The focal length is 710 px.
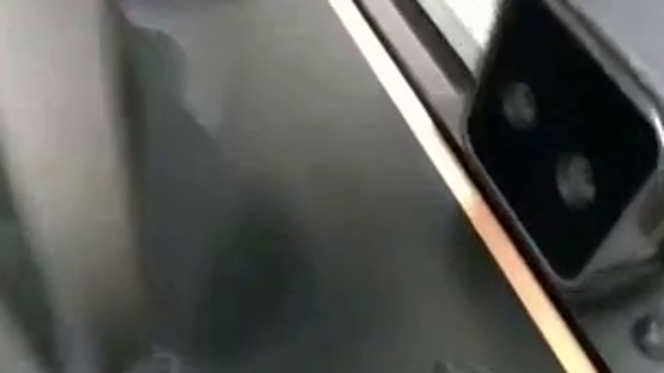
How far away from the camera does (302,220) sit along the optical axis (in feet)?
0.53

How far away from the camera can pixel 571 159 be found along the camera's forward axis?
118 millimetres

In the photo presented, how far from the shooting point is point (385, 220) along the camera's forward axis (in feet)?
0.53

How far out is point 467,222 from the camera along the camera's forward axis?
158mm

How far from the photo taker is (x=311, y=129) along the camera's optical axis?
176 mm

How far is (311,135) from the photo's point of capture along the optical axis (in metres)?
0.17

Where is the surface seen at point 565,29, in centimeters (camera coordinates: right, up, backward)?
(3.4, 2.3, -11.1)

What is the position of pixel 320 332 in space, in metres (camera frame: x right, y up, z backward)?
(-0.003, -0.032, -0.150)

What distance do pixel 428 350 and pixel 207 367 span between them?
0.05m

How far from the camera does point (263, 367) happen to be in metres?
0.15

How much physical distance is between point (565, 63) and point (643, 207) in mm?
24

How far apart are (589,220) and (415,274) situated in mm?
45

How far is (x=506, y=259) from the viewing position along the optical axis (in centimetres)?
14.9

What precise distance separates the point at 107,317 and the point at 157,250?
0.76 inches

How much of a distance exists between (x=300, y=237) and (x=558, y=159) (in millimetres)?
61

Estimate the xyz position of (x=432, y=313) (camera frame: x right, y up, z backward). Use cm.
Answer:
(2.1, -2.7, -14.9)

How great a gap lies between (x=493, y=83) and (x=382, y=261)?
4.5 centimetres

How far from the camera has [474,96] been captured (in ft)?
0.46
